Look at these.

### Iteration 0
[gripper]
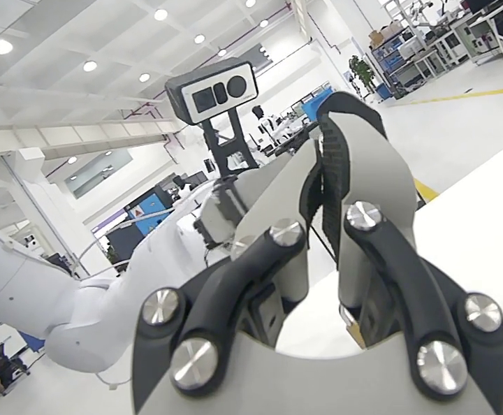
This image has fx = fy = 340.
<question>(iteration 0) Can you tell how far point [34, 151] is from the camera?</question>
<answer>5.95 m.</answer>

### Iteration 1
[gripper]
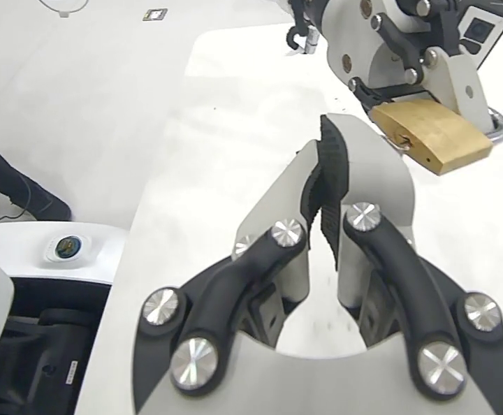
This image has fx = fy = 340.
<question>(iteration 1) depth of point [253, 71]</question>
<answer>0.52 m.</answer>
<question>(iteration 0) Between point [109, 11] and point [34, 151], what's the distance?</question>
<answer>2.74 m.</answer>
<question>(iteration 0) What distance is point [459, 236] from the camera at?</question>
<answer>0.45 m.</answer>
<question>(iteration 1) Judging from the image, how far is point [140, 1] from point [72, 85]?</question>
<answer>0.85 m.</answer>
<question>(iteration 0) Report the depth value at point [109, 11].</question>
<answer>4.64 m.</answer>
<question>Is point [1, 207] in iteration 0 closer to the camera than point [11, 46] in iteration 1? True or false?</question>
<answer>False.</answer>
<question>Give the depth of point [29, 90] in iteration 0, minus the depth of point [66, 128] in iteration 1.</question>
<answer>3.71 m.</answer>
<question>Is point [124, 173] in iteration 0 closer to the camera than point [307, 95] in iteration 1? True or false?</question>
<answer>False.</answer>
